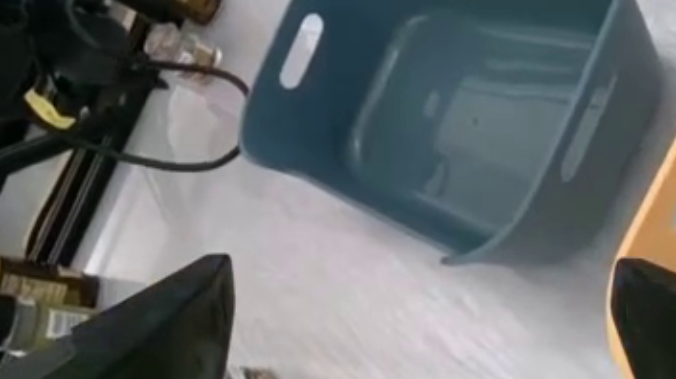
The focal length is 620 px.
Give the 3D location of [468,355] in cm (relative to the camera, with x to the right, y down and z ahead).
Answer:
(6.5, 8.2, 30.8)

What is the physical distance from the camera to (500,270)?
0.31 meters

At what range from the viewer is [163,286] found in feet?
0.30

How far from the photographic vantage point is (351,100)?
0.40 meters

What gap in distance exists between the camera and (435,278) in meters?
0.34

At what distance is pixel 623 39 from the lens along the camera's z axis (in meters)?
0.22

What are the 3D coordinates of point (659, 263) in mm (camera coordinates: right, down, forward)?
(102, 23, 192)

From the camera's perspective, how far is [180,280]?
94 millimetres

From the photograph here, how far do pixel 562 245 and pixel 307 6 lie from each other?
20.9 centimetres

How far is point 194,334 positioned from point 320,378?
30.1cm

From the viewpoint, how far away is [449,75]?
366 mm

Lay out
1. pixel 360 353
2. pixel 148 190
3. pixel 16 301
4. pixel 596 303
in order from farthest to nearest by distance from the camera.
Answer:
pixel 148 190 > pixel 16 301 > pixel 360 353 > pixel 596 303

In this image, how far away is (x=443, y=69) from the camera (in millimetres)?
372

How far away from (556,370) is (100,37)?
374 millimetres

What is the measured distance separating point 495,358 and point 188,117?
0.41m

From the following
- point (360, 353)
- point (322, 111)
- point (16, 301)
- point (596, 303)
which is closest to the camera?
point (596, 303)

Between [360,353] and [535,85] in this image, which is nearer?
[535,85]

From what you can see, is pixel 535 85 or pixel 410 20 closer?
pixel 535 85

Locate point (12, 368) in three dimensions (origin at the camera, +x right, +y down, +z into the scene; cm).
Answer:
(-3.5, 1.9, 6.8)

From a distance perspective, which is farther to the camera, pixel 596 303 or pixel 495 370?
pixel 495 370

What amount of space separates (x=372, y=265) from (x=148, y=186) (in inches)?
13.24

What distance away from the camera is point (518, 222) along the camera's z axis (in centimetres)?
21.6

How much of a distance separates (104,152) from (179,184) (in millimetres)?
132
